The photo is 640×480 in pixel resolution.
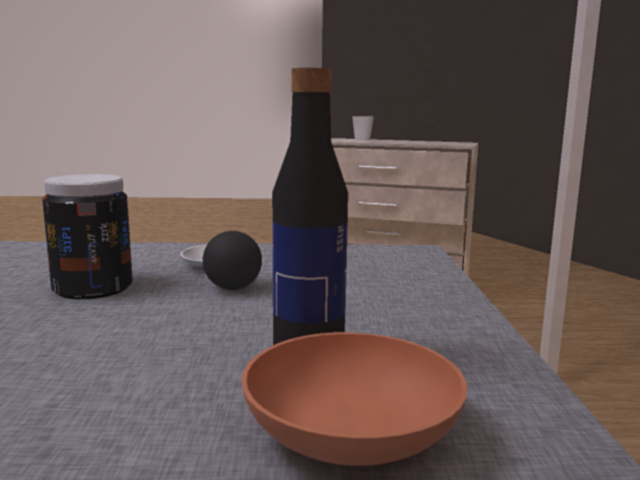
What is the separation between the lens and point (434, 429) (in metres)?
0.308

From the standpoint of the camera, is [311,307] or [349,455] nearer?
[349,455]

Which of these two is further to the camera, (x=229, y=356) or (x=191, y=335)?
(x=191, y=335)

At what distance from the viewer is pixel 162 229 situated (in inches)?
149.76

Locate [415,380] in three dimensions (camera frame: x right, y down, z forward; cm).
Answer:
(6.7, 9.8, 40.1)

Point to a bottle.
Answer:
(309, 218)

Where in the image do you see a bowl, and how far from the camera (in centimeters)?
[354,396], 40.6 centimeters

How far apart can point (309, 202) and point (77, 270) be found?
305mm

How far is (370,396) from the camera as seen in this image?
1.329 ft

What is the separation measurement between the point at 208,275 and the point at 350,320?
0.560 feet

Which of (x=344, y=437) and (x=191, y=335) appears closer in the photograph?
(x=344, y=437)

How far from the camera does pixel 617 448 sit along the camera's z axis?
35.5cm

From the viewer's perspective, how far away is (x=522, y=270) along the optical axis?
2959mm

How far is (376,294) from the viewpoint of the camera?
639mm

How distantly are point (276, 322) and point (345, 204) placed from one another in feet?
0.361

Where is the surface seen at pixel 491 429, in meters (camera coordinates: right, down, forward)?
(0.112, 0.124, 0.374)

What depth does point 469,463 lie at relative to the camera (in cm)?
33.8

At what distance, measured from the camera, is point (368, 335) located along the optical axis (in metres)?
0.426

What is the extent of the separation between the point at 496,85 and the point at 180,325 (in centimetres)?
339.3
